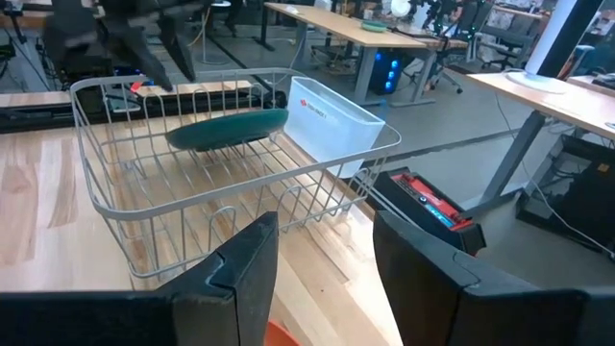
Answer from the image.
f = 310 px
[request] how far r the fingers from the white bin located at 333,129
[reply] Estimated at 369 millimetres.
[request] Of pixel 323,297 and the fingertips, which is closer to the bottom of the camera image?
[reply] Pixel 323,297 is closer to the bottom edge than the fingertips.
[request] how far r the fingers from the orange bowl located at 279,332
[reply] Estimated at 217 millimetres.
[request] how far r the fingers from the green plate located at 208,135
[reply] Estimated at 359 millimetres.
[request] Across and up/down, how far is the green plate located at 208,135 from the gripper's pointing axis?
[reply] Go 146 millimetres to the left and 50 millimetres down.
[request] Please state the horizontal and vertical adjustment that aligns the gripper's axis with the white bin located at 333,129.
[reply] The alignment correction needed for the white bin located at 333,129 in the tool frame is 31 millimetres to the right and 52 millimetres down.
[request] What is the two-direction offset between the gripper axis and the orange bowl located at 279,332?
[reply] Aligning the claw with the orange bowl located at 279,332 in gripper coordinates takes 35 millimetres to the left and 180 millimetres down.
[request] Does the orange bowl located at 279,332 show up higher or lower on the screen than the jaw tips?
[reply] The orange bowl located at 279,332 is lower in the image.
